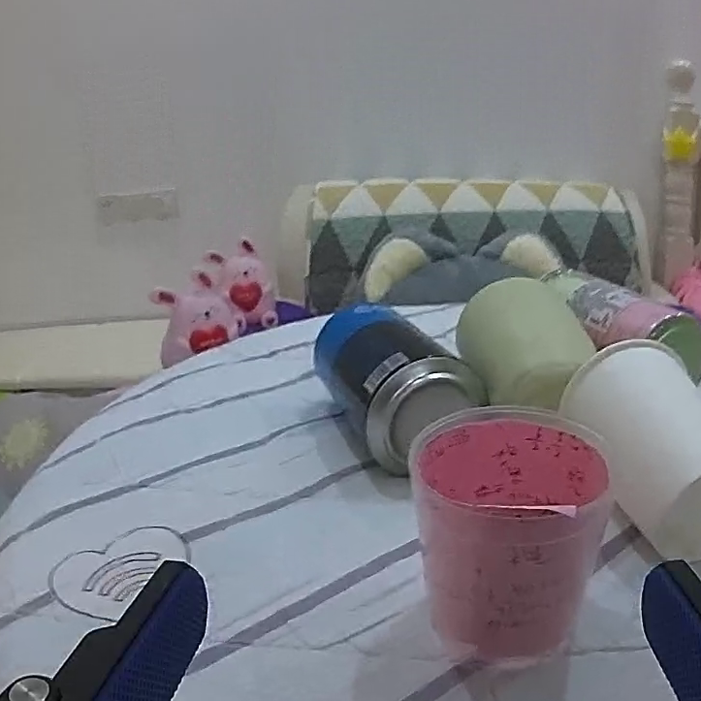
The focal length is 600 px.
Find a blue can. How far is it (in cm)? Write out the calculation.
Position in the image: (387, 374)
Endpoints: (345, 415), (431, 338)
Apparent size = sqrt((431 - 345)^2 + (415 - 338)^2) = 115 px
Real size: about 5.8 cm
Distance from the camera = focal length * real size / apparent size = 600 * 5.8 / 115 = 30.3 cm
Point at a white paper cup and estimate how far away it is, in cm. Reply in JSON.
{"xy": [684, 480], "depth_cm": 20.4}
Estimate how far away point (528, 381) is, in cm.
28.5
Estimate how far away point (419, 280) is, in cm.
103.4
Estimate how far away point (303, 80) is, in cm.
117.3
